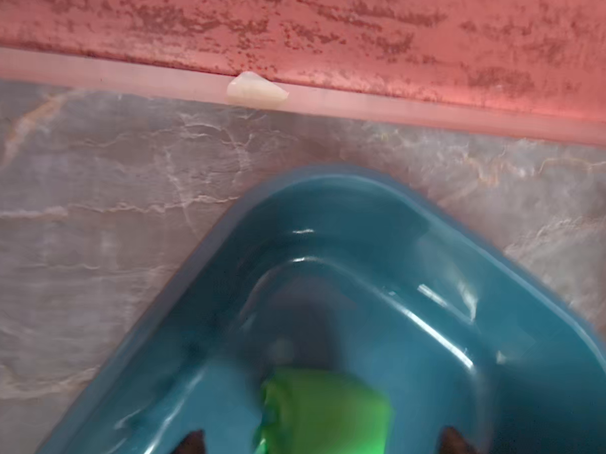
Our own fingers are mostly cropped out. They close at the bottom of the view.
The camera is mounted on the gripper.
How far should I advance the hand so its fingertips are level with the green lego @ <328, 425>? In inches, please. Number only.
0.9
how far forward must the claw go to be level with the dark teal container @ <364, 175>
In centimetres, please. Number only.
5.6
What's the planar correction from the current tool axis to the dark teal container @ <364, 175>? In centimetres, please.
right by 1.7; up by 5.8
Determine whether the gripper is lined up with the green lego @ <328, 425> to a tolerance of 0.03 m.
Yes
